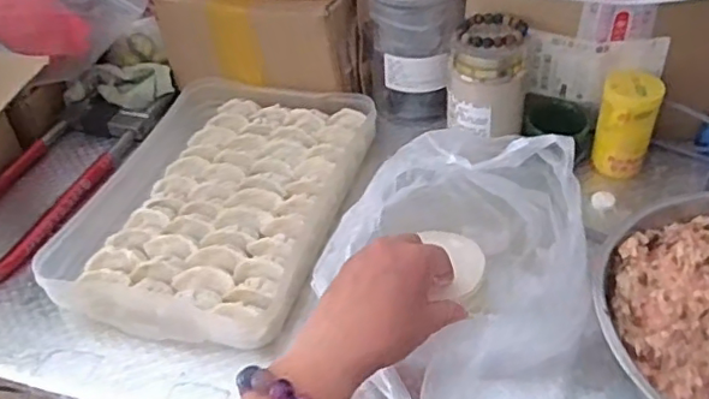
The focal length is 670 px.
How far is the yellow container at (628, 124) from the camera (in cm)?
61.3
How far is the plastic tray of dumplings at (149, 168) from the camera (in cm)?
62.9
